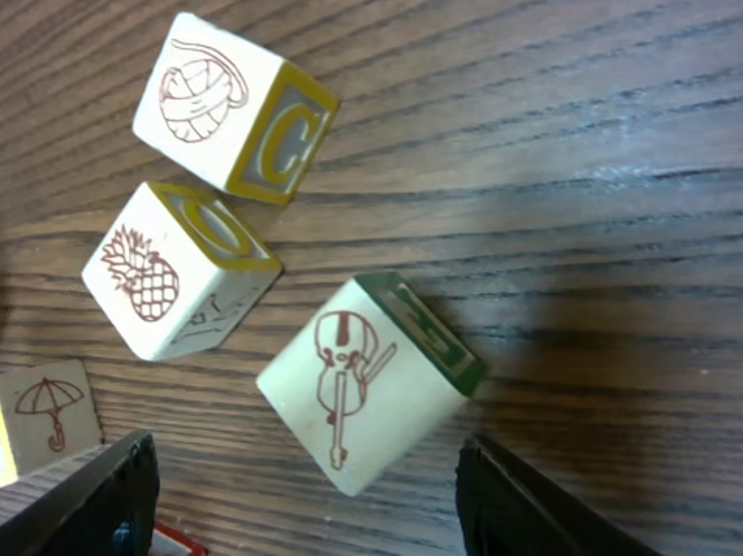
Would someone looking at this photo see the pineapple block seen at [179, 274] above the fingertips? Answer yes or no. Yes.
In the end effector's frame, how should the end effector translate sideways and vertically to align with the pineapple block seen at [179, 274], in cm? Left: 2.7 centimetres / up: 2.6 centimetres.
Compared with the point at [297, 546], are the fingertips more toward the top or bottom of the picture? Top.
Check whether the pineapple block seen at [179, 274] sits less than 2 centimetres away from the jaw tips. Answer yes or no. No.
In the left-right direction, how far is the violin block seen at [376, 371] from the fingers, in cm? Right: 1.3 centimetres.
